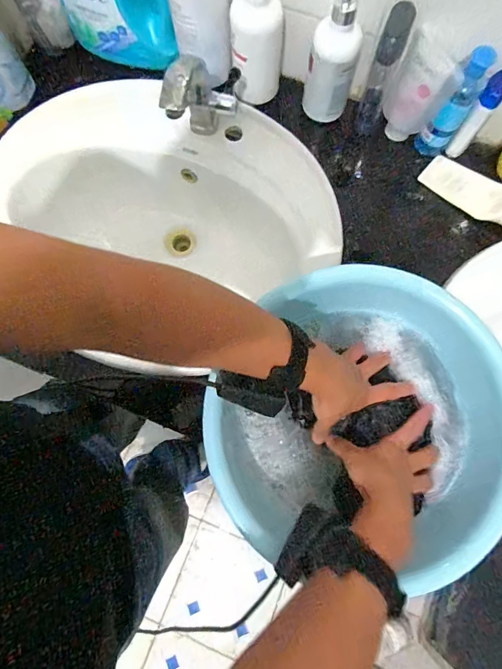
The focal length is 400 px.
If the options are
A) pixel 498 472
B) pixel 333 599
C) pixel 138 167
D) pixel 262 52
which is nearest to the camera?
pixel 333 599

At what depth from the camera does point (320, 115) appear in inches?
24.52

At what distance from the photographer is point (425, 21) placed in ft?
1.633

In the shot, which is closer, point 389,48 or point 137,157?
point 389,48

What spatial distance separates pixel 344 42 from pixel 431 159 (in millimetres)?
220

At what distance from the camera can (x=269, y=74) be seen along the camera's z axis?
2.071 ft

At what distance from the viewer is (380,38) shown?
19.66 inches

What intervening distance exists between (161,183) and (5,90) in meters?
0.265

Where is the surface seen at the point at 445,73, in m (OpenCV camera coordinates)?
(0.245, -0.330, 0.491)

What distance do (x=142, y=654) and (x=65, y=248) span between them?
1.335m

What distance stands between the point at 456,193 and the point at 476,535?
1.516 ft

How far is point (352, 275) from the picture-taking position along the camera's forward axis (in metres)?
0.448

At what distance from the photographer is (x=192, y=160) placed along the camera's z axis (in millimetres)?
628

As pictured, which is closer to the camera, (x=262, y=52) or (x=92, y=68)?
(x=262, y=52)

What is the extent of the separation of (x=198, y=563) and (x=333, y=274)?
111.5 centimetres

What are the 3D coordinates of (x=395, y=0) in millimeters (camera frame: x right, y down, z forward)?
(180, -418, 484)

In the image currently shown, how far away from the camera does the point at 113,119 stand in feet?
2.026

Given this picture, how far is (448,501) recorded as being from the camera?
46.2cm

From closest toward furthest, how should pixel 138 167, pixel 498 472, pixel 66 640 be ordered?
1. pixel 66 640
2. pixel 498 472
3. pixel 138 167

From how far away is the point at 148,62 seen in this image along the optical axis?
0.648 metres

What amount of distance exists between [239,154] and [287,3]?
201 mm

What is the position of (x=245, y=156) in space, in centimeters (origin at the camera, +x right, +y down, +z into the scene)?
(-0.8, -28.0, 61.9)

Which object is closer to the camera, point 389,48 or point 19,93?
point 389,48
